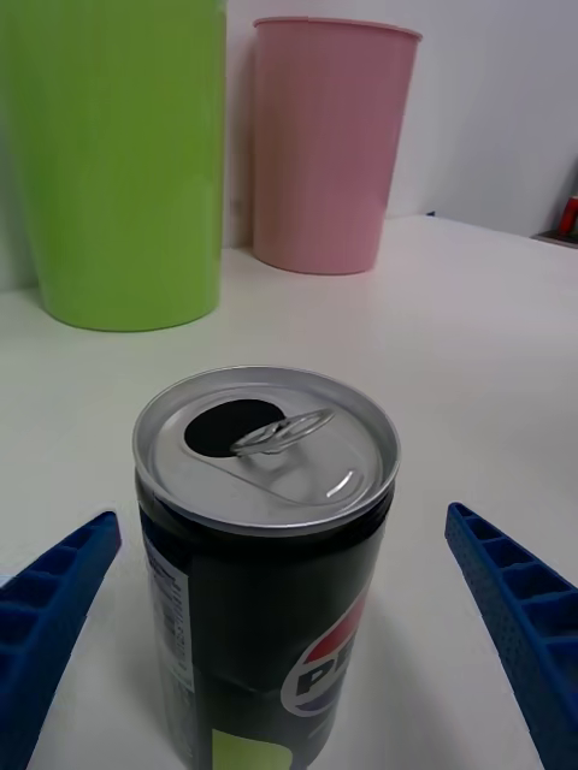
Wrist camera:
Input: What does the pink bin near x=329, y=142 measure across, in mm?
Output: 148 mm
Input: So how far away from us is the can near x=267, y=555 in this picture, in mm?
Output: 77 mm
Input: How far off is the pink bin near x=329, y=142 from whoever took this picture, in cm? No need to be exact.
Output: 45 cm
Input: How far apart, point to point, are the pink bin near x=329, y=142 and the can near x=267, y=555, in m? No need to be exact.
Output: 0.45 m
